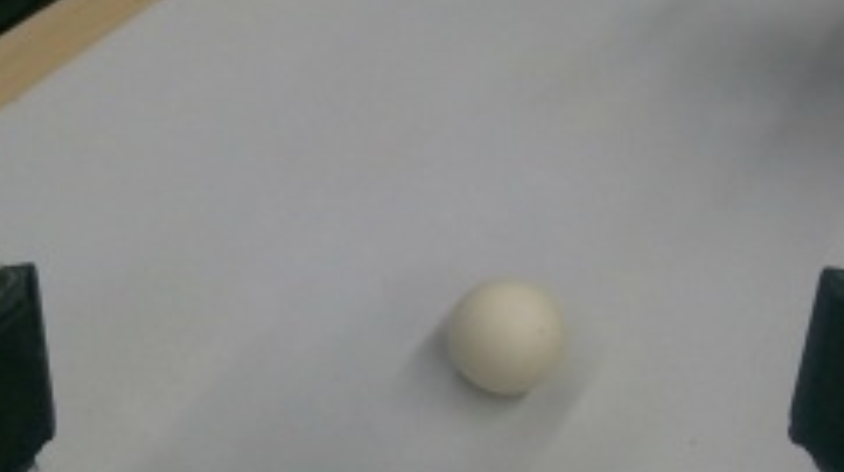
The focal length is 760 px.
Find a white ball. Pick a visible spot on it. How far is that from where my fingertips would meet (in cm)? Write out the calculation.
Where the fingertips would meet: pixel (422, 284), depth ~ 11.2 cm
White ball: pixel (506, 326), depth ~ 24.5 cm
Ahead = object depth - fingertip depth = 24.5 - 11.2 = 13.3 cm
Right of the fingertips ~ 4.0 cm
Down from the fingertips ~ 2.2 cm
Straight-line distance = sqrt(ahead**2 + right**2 + down**2) = sqrt(13.3**2 + 4.0**2 + 2.2**2) = 14.1 cm
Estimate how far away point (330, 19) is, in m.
0.432
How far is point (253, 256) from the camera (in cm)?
32.2
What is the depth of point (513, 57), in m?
0.395
